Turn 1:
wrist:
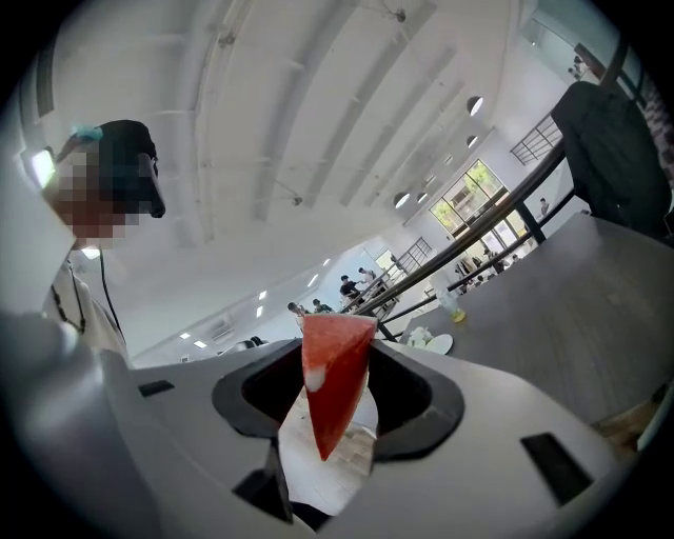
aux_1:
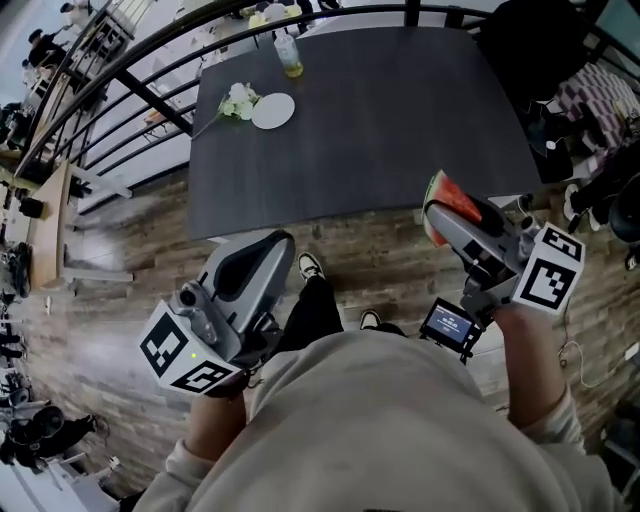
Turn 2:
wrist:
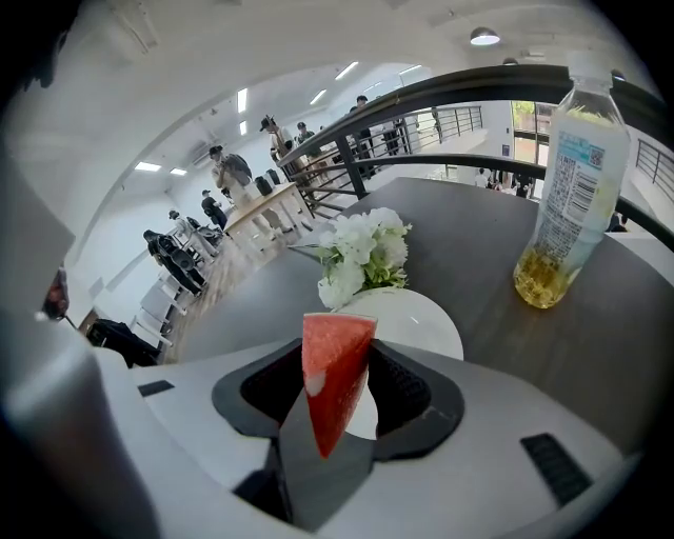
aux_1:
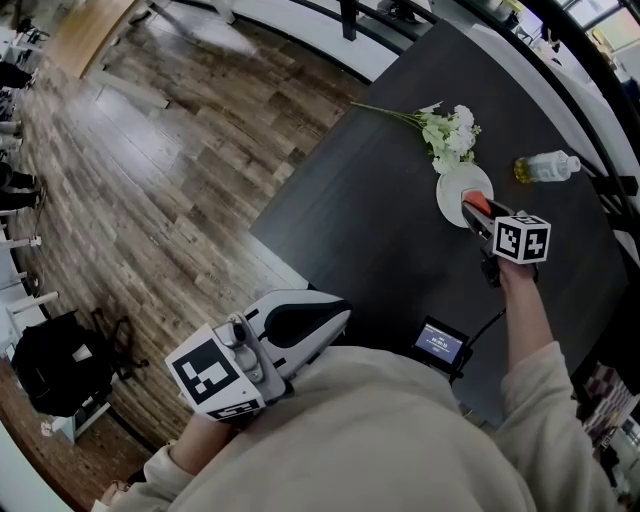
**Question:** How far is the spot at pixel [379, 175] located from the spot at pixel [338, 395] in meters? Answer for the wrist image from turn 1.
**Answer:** ~5.75 m

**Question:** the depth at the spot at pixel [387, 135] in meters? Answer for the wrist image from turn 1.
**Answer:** ~3.45 m

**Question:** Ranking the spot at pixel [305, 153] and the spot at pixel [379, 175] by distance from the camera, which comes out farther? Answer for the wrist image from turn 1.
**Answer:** the spot at pixel [379, 175]

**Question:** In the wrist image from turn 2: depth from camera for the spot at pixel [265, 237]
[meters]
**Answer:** ~2.91 m

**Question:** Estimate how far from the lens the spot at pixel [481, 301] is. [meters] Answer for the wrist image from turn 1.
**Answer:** ~0.60 m

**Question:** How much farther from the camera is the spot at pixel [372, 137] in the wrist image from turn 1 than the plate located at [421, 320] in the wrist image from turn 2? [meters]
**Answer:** 3.23 m

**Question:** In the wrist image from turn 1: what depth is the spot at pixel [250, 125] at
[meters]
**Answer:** ~1.67 m

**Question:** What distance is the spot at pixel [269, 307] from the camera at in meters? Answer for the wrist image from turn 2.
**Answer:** ~0.26 m

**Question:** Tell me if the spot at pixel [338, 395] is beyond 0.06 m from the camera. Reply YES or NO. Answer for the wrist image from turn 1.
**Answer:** YES

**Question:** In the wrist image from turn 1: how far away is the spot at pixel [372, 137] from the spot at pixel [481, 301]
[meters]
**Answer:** ~4.41 m

